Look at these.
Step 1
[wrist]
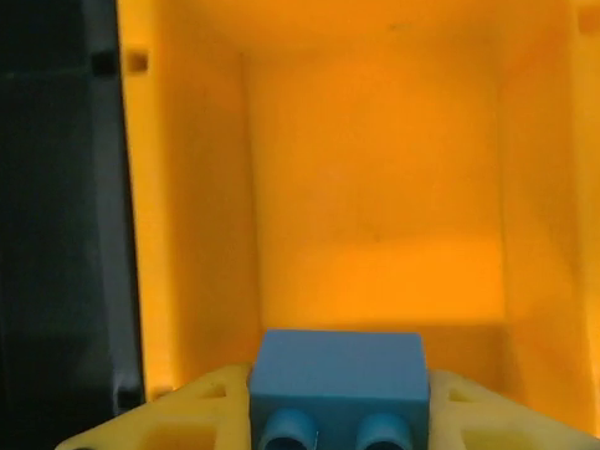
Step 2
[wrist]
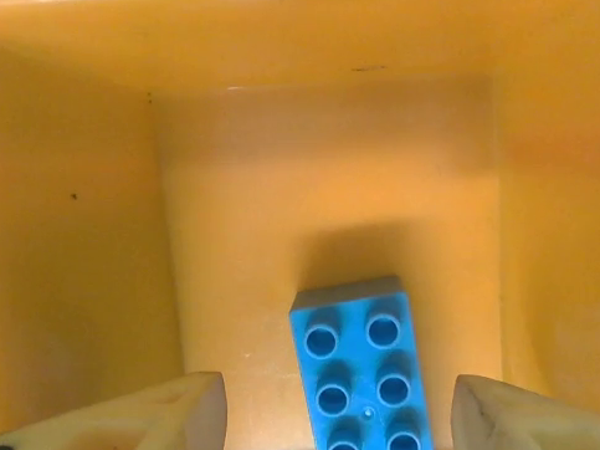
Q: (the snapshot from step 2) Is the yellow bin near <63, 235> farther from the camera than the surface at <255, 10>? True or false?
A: true
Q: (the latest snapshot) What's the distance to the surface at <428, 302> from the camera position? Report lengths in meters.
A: approx. 0.141 meters
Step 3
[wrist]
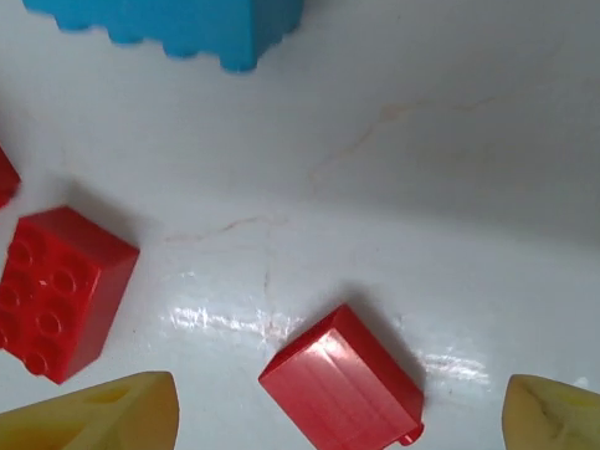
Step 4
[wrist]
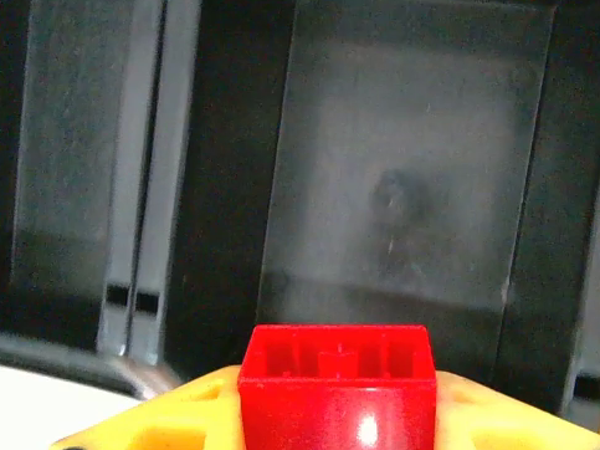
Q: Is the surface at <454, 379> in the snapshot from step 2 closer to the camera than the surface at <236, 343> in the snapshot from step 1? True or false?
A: true
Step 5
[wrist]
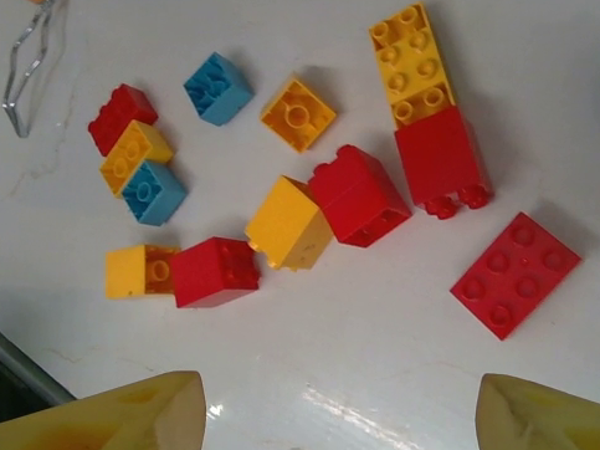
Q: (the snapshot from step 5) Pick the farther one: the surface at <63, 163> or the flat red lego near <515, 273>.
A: the surface at <63, 163>
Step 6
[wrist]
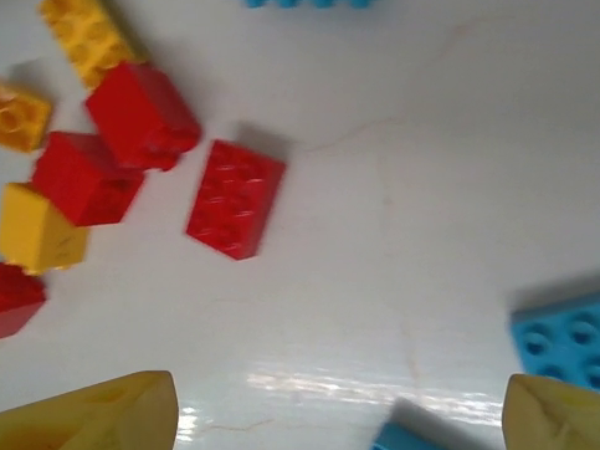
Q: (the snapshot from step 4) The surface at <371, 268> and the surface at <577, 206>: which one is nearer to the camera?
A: the surface at <577, 206>
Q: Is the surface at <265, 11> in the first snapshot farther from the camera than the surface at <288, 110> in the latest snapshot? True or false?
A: false
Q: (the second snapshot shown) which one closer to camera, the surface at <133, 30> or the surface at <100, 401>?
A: the surface at <133, 30>
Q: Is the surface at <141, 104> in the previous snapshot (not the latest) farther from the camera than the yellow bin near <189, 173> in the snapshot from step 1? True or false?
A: true
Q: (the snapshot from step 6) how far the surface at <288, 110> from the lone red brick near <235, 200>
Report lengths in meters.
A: approx. 0.049 meters
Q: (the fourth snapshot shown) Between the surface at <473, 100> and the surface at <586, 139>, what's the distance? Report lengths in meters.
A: approx. 0.065 meters
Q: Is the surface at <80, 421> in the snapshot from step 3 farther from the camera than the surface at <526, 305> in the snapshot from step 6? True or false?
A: false
